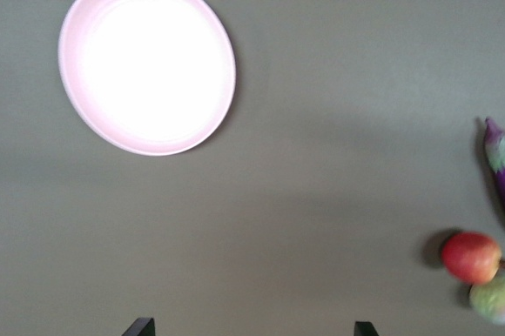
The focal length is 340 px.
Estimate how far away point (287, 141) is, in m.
0.46
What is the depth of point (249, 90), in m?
0.43
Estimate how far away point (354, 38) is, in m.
0.43
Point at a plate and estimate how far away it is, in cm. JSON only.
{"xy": [146, 65], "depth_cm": 40.7}
